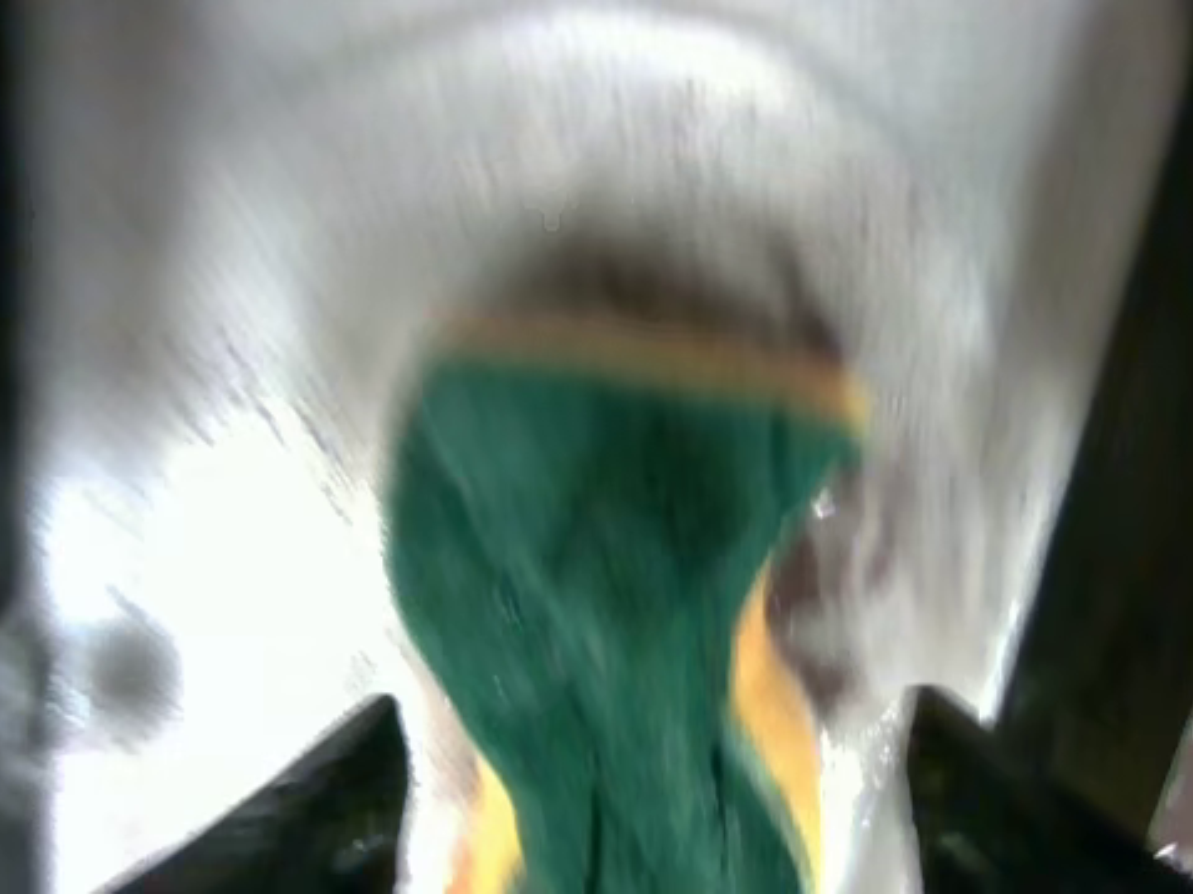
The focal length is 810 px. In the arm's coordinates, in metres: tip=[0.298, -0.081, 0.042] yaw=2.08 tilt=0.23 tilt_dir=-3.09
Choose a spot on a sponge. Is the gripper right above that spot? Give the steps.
Sponge: pixel (620, 448)
Spot straight below the gripper: (631, 568)
Offset right in the image ~ -0.003 m
Offset up in the image ~ 0.028 m
Image right, in the arm's axes = (cos(yaw), sin(yaw)) = (cos(2.08), sin(2.08)) = (-0.487, 0.873)
Image up, in the arm's axes = (-sin(yaw), cos(yaw)) = (-0.873, -0.487)
Move = offset right * image right + offset up * image up = -0.003 * (-0.487, 0.873) + 0.028 * (-0.873, -0.487) = (-0.023, -0.016) m
New position = tip + move = (0.298, -0.081) + (-0.023, -0.016) = (0.275, -0.097) m
Distance to move = sqrt((-0.023)**2 + (-0.016)**2) = 0.028 m
Lined up (within 0.02 m)? 0.028 >= 0.02, so no
